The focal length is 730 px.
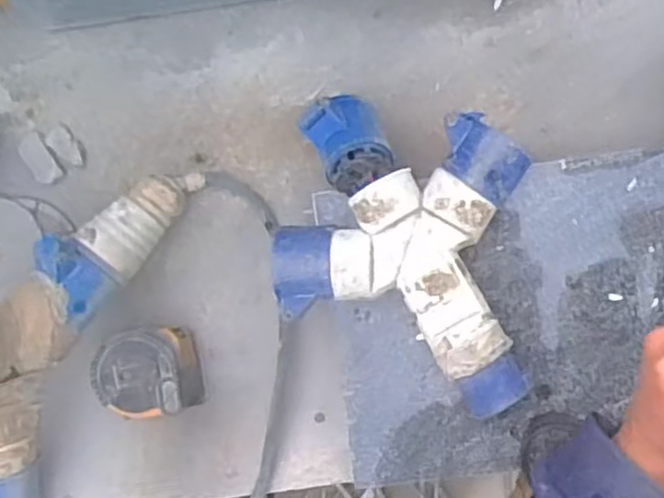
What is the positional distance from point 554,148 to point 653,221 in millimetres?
94

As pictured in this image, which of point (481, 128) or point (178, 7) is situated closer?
point (481, 128)

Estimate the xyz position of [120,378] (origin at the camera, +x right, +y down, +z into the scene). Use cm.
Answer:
(-15.0, 9.5, 56.1)

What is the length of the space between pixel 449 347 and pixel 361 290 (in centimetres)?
7.0

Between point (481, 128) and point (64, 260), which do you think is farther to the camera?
point (64, 260)

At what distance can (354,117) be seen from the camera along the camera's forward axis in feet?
1.65

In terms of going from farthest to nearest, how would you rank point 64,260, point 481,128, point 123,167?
point 123,167 > point 64,260 > point 481,128

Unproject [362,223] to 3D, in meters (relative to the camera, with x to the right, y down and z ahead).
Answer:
(0.023, -0.017, 0.493)

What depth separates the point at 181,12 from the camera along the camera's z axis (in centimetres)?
57.4

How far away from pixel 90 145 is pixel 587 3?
1.296 feet

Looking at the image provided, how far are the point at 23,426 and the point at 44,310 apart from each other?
0.285ft

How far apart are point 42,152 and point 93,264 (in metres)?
0.12

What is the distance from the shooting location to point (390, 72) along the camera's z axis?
0.56 m

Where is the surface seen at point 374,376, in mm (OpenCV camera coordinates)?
(34, 93, 530)

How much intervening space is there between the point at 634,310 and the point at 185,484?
37.2 cm

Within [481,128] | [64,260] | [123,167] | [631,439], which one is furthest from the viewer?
[123,167]

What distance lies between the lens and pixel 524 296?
20.05 inches

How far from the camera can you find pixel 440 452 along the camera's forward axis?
20.55 inches

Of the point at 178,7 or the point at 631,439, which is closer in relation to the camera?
the point at 631,439

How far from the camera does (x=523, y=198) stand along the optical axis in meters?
0.51

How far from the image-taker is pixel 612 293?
496 millimetres

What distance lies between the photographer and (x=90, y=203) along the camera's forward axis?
1.962 ft

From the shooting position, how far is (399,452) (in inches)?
20.81
